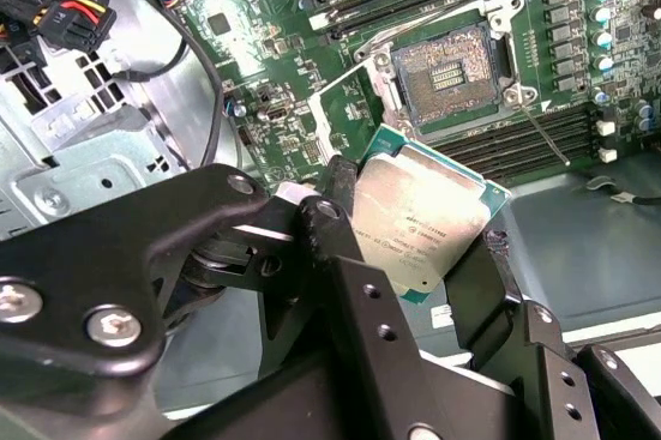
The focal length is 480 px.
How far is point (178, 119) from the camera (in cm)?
33.2
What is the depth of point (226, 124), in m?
0.332
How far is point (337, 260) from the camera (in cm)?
9.2
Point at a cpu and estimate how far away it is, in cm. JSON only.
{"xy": [419, 231], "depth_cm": 14.8}
